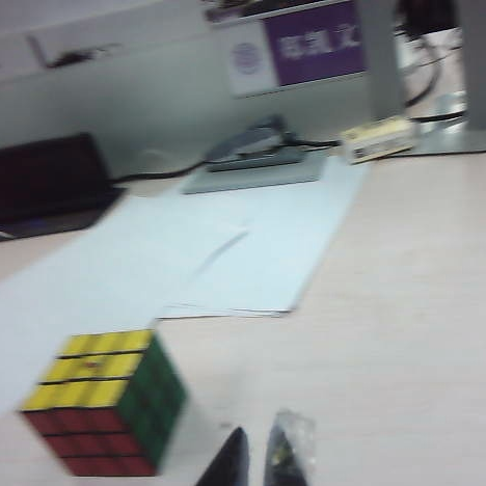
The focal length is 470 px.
Q: How far forward is the cube, measured from the fingertips along where the gripper points? A rough figure will do.
A: 98 mm ahead.
Q: Do I correct left or right to get aligned with the cube?
A: Left.
